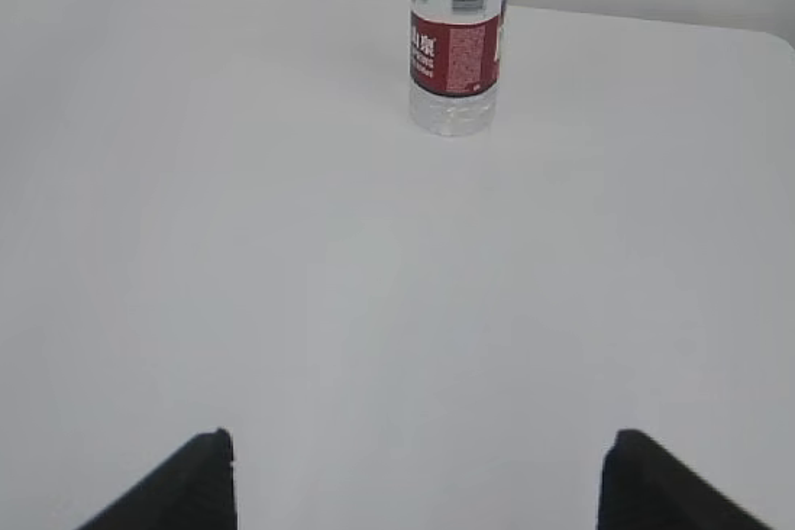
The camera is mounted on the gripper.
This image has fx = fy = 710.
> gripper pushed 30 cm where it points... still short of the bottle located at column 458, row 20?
Yes
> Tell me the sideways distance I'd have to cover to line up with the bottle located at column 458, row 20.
3.5 cm right
